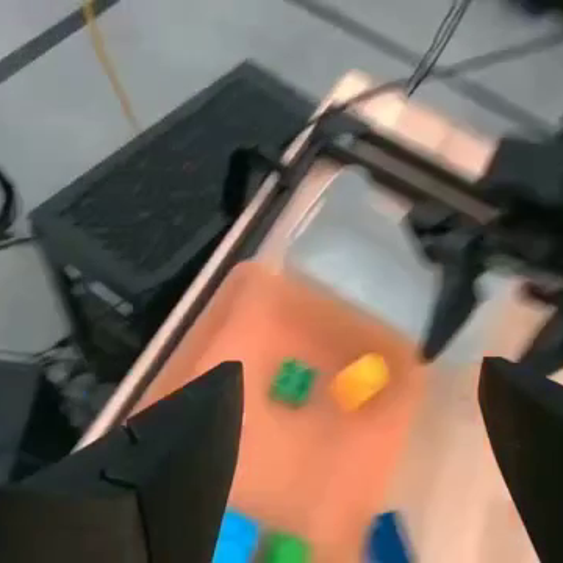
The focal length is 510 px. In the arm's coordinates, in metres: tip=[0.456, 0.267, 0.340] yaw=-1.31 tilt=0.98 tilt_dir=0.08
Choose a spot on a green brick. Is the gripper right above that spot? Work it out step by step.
Green brick: pixel (291, 380)
Spot straight below the gripper: (215, 560)
Gap right in the image ≈ 0.048 m
Gap up in the image ≈ 0.137 m
Image right, in the arm's axes = (cos(yaw), sin(yaw)) = (cos(-1.31), sin(-1.31)) = (0.258, -0.966)
Image up, in the arm's axes = (-sin(yaw), cos(yaw)) = (0.966, 0.258)
Move = gap right × image right + gap up × image up = 0.048 × (0.258, -0.966) + 0.137 × (0.966, 0.258) = (0.145, -0.011) m
New position = tip + move = (0.456, 0.267) + (0.145, -0.011) = (0.601, 0.256) m
Length of the move = √(0.145² + (-0.011)²) = 0.145 m
Lined up (within 0.02 m)? 0.145 ≥ 0.02, so no
